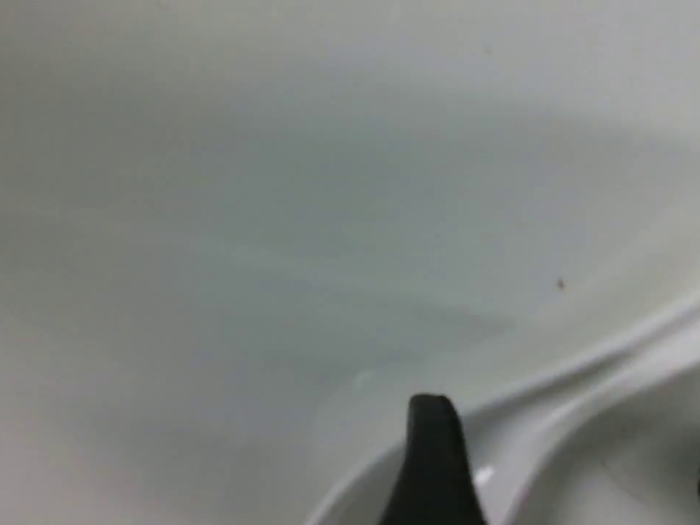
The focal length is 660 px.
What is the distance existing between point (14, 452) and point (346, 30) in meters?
0.138

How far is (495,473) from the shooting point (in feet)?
0.488

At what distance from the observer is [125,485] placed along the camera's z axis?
0.174m

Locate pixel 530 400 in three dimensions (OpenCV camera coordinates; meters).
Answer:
(0.040, 0.031, 0.147)

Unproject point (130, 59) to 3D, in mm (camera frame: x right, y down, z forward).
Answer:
(-46, -43, 140)

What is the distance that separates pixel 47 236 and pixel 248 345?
0.175 ft

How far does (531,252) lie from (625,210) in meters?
0.021

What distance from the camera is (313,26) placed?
0.134 m

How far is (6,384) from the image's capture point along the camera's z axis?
16.9 cm

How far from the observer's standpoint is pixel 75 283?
158 mm

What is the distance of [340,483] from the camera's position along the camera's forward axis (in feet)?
0.551

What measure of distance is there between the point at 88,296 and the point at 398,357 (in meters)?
0.076

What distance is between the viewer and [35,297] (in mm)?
161

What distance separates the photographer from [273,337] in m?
0.158

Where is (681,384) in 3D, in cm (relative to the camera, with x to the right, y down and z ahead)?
(7.1, 2.6, 14.2)

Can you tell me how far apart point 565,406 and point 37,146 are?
131mm

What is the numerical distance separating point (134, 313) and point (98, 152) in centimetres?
3.9

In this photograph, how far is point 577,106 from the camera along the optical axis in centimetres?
13.4
